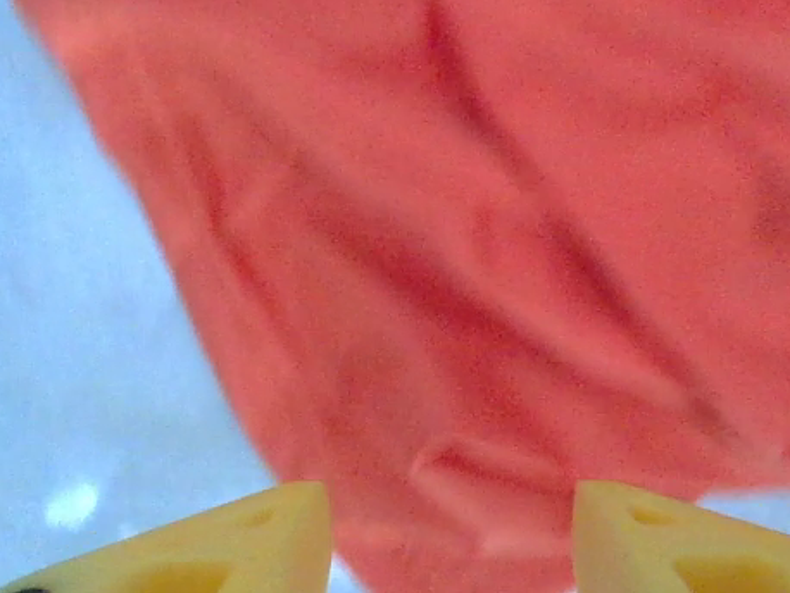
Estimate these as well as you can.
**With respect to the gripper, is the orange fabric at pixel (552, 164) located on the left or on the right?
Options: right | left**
right

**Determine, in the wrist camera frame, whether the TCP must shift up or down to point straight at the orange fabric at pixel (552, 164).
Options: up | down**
up

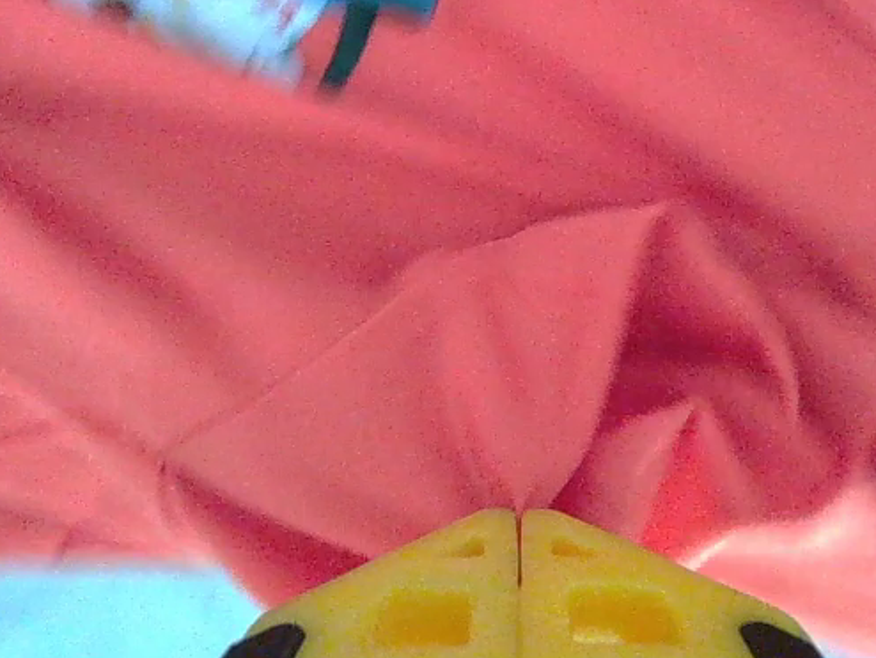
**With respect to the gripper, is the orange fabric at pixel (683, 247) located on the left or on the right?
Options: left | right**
right

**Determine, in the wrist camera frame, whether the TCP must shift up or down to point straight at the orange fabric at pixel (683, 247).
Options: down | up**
up

